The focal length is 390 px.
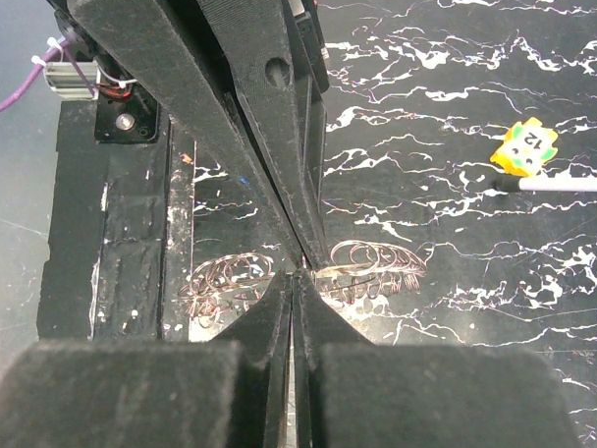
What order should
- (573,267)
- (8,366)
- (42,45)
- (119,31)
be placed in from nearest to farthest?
(119,31) → (8,366) → (573,267) → (42,45)

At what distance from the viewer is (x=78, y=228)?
0.404 meters

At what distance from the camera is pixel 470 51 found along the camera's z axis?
48.5 cm

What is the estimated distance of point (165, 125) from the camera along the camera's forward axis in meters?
0.443

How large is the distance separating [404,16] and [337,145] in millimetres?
208

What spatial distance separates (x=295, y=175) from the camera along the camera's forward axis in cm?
13.7

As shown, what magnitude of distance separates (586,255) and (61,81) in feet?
2.045

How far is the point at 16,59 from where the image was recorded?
45.6 cm

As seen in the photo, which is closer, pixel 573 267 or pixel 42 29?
pixel 573 267

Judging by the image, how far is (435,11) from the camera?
1.640 ft

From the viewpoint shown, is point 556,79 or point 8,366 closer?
point 8,366

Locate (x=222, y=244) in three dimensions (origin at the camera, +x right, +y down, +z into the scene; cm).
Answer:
(-8.1, 2.1, 40.7)

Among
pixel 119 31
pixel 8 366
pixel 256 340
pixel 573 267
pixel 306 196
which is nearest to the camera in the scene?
pixel 256 340

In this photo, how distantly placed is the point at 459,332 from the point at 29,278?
1.454 ft

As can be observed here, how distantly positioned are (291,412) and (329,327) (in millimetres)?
24

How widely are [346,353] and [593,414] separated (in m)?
0.483

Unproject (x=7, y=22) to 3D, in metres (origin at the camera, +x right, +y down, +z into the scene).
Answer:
(-0.359, -0.248, 0.469)

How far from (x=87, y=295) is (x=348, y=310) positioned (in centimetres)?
26.5

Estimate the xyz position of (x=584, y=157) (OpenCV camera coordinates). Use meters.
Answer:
(0.339, -0.079, 0.453)

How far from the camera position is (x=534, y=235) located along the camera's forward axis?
0.424 meters

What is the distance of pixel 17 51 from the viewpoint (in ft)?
1.505

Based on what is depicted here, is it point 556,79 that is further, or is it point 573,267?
point 556,79

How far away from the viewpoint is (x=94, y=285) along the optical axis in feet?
1.280
